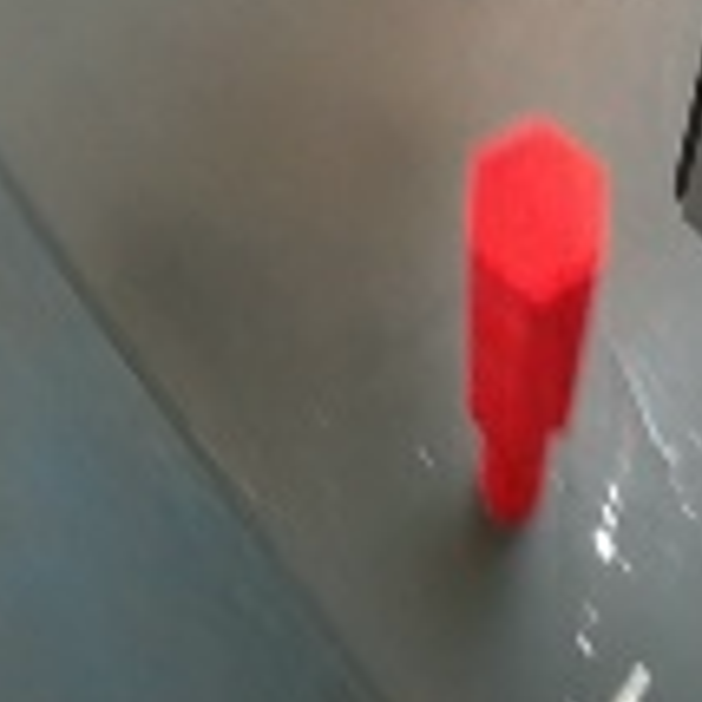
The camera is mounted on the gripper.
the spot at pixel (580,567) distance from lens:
236 mm.
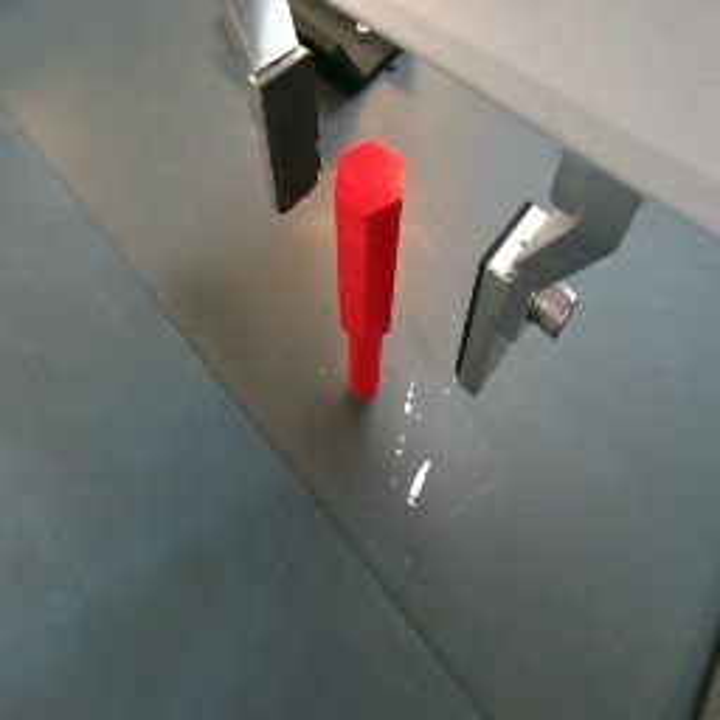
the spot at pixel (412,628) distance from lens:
175 mm.
